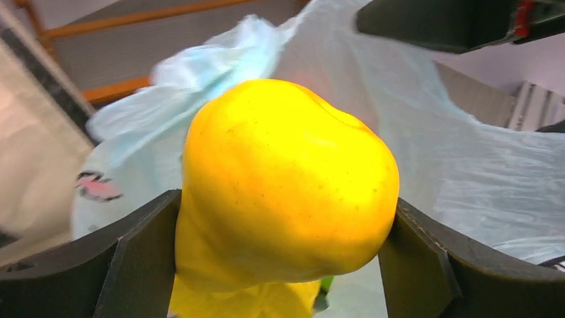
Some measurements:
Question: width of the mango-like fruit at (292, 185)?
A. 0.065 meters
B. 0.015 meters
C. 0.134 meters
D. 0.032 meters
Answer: A

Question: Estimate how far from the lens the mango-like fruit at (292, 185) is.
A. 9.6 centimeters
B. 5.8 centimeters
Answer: A

